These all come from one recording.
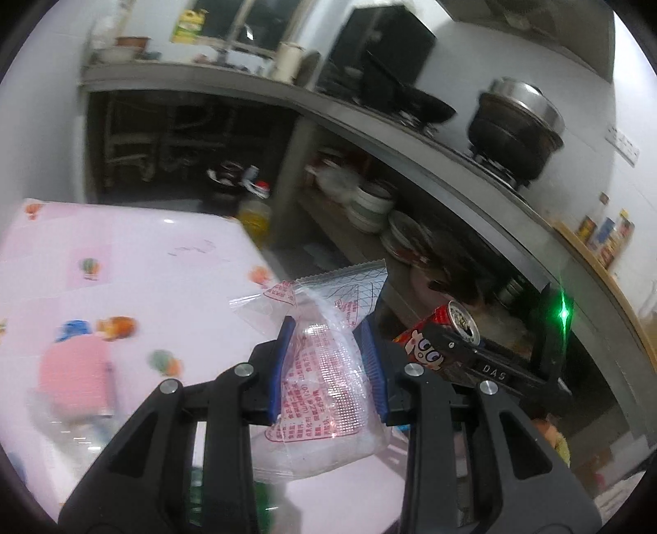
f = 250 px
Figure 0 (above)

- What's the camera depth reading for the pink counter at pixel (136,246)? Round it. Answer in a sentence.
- I'd say 34 cm.
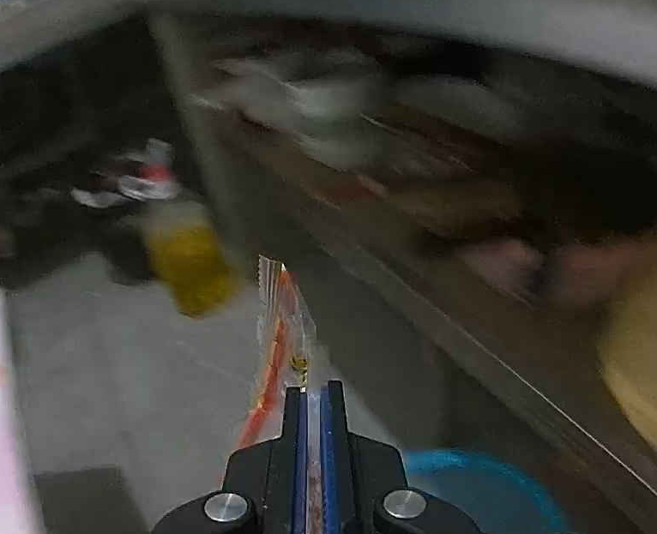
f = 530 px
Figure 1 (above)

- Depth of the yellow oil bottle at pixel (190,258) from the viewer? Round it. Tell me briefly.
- Roughly 115 cm.
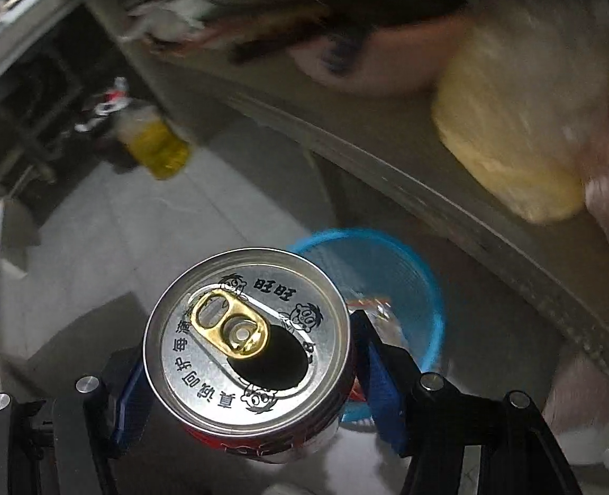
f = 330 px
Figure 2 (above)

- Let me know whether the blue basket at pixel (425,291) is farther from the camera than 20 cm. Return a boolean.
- True
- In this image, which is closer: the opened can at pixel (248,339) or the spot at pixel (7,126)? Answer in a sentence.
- I'd say the opened can at pixel (248,339).
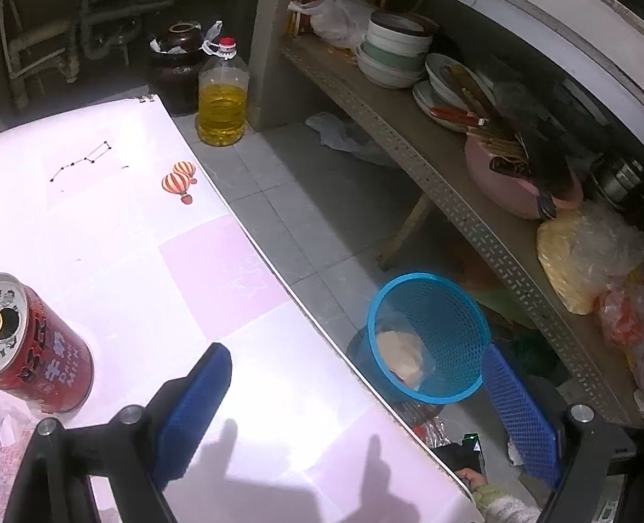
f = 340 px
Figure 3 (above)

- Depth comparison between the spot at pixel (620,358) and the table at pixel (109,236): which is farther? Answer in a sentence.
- That's the spot at pixel (620,358).
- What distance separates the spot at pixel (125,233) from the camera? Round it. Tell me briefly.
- About 26 cm.
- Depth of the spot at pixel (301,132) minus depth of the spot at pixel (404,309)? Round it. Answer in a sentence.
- That's about 41 cm.
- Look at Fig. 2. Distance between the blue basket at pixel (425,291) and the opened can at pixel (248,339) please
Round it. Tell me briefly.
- About 34 cm apart.
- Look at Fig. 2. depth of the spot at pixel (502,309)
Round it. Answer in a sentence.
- It's about 51 cm away.
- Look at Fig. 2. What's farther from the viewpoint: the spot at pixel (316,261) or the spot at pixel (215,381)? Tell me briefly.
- the spot at pixel (316,261)
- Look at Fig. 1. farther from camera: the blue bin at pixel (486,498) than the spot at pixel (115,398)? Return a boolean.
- False
